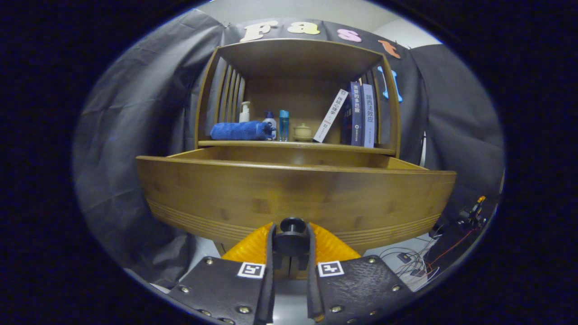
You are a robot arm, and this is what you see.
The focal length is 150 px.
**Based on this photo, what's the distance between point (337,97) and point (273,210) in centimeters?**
50.0

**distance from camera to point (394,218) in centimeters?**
16.0

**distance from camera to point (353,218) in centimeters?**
15.6

